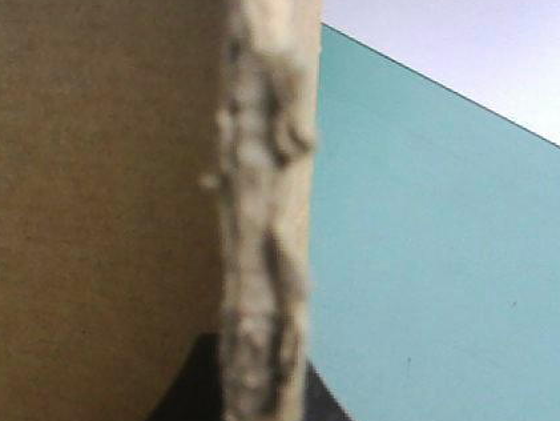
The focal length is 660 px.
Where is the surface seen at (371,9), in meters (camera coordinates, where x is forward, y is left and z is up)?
(0.578, -0.079, 0.174)

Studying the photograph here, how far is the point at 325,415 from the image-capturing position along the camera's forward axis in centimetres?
9.2

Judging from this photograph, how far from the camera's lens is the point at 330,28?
1.856 ft

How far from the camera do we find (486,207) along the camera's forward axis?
512 millimetres

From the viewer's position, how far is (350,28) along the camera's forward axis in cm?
56.6

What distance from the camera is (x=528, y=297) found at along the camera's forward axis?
48.3 centimetres

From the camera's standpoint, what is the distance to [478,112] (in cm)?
55.0

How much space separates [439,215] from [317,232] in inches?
3.76

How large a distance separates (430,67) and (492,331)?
0.224 metres

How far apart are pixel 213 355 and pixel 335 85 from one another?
45.5cm

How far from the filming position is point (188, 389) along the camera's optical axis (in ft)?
0.313

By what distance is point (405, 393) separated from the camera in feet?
1.446

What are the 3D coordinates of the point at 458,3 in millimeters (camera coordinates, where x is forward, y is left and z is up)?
(596, -157, 183)

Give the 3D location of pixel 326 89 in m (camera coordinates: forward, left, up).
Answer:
(0.539, -0.038, 0.098)

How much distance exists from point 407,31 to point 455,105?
8.0cm

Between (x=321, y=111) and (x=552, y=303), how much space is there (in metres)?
0.221

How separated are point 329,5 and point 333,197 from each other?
7.24 inches

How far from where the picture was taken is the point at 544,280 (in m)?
0.490
